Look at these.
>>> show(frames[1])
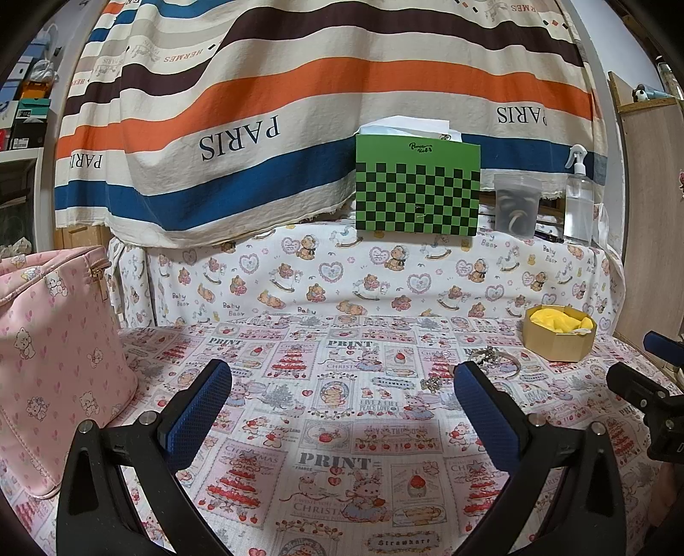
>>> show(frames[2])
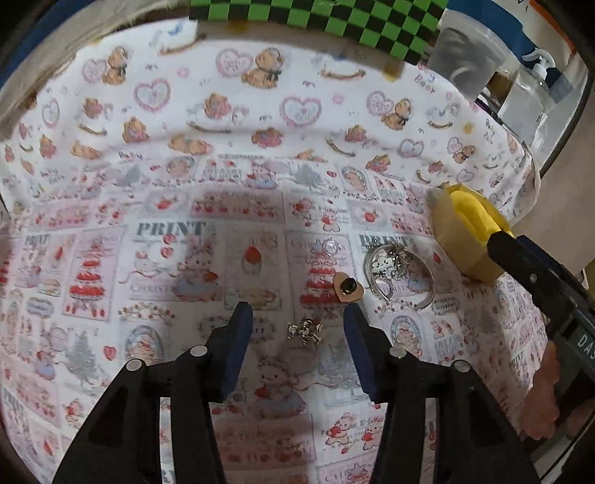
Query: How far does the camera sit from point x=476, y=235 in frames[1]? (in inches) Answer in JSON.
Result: {"answer_in": 14.1}
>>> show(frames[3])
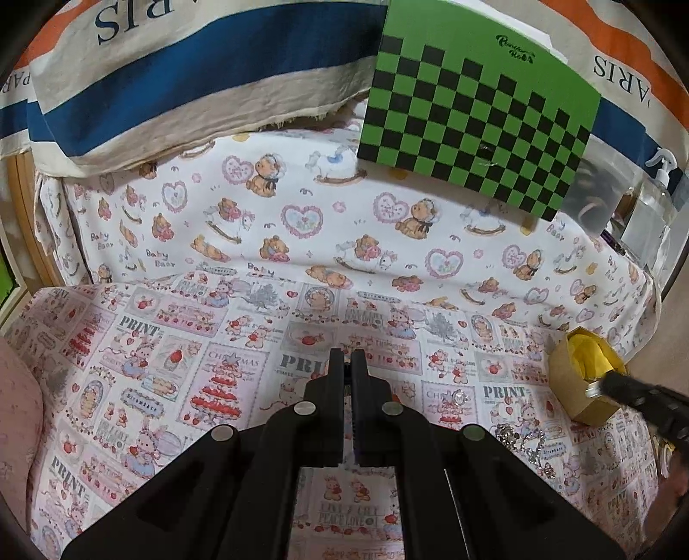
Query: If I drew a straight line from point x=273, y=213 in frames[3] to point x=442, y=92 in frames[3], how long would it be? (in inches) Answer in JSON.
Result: {"answer_in": 6.5}
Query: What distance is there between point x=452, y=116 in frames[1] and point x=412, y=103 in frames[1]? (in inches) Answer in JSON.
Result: {"answer_in": 3.0}
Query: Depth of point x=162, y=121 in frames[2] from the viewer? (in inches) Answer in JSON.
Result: {"answer_in": 6.1}
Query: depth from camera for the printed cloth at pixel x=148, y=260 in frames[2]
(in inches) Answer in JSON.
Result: {"answer_in": 5.1}
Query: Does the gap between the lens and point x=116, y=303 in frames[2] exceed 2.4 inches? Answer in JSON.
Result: {"answer": true}
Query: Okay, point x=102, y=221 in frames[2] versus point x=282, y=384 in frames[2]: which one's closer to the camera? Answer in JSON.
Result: {"answer": "point x=282, y=384 in frames[2]"}
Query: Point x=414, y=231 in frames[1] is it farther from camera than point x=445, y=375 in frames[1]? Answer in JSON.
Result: {"answer": true}
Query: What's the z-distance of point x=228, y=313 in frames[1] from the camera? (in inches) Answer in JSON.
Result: {"answer_in": 16.9}
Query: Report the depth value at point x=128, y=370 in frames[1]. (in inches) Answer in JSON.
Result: {"answer_in": 8.5}
